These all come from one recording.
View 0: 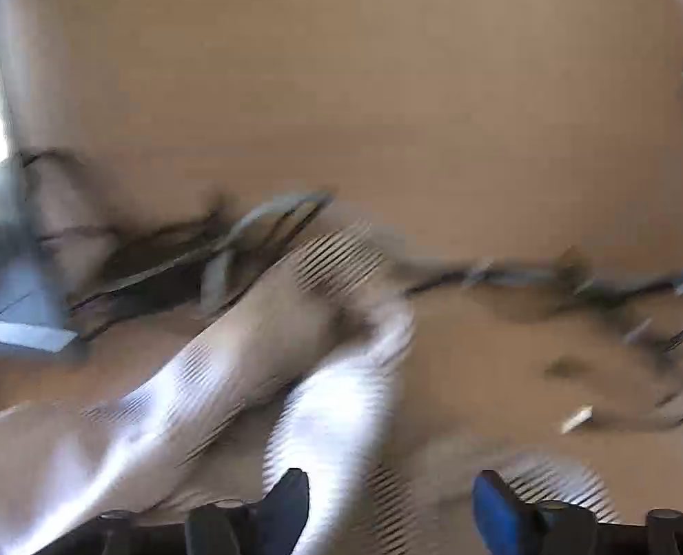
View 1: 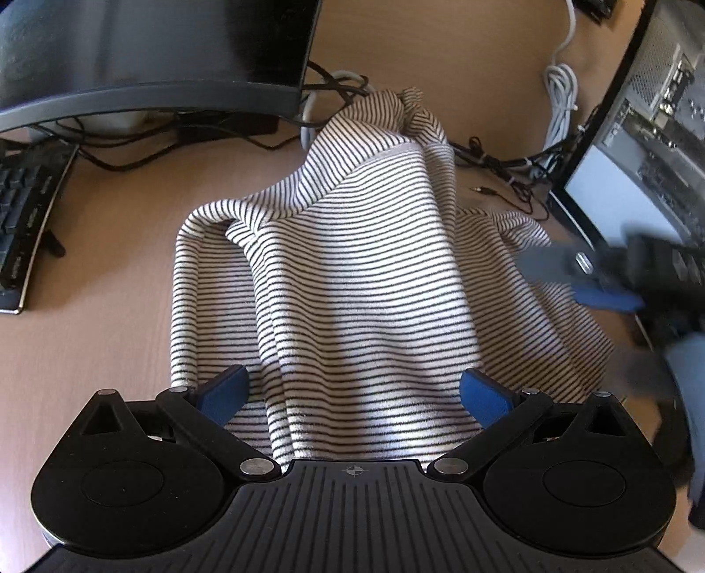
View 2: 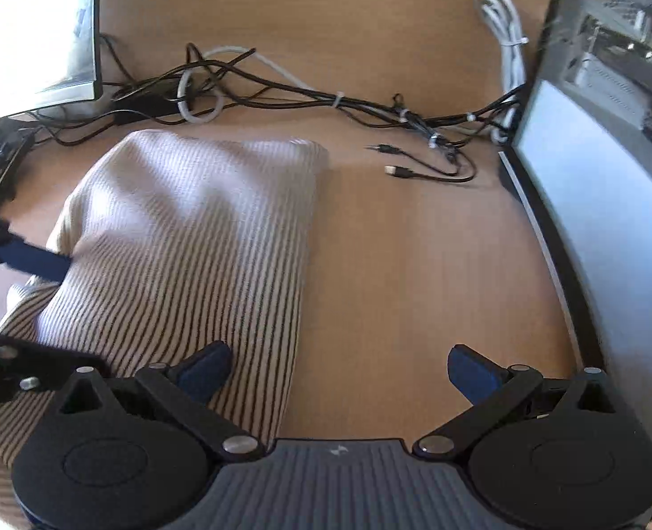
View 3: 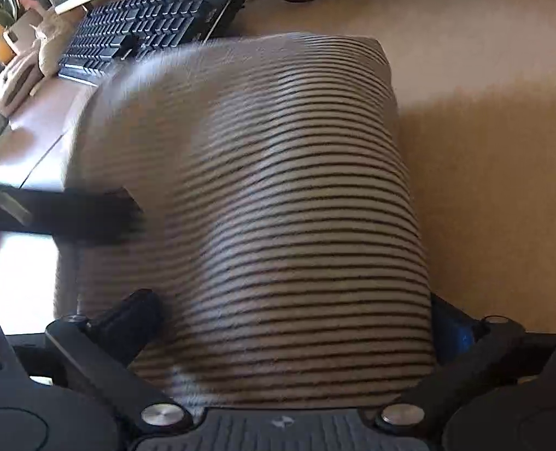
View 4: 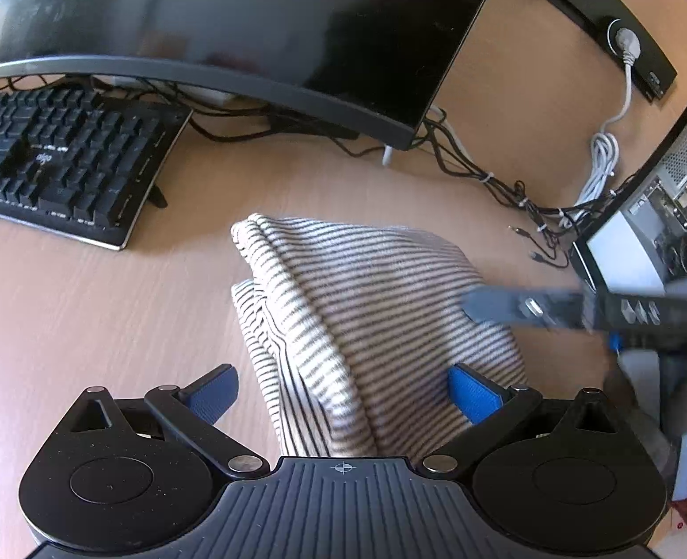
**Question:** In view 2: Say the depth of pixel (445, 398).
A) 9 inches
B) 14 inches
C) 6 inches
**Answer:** C) 6 inches

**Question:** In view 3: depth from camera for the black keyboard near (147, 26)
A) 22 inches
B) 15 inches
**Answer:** B) 15 inches

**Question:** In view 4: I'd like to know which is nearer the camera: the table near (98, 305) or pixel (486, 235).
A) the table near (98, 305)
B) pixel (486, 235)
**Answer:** A) the table near (98, 305)

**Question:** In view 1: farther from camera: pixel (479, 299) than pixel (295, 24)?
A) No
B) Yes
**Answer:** B) Yes

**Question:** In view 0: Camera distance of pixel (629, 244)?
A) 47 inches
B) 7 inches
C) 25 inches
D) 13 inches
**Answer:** D) 13 inches

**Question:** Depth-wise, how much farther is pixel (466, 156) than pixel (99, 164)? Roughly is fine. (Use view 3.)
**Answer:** 1 inch

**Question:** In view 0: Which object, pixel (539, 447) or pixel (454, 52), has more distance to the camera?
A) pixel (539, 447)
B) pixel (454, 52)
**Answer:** B) pixel (454, 52)

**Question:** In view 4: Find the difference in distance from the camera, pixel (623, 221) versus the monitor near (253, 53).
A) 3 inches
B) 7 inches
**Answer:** B) 7 inches

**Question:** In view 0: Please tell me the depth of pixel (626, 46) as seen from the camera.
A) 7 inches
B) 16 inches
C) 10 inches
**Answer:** C) 10 inches

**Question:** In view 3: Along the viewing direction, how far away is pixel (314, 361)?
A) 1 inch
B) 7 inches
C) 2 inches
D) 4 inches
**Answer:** D) 4 inches

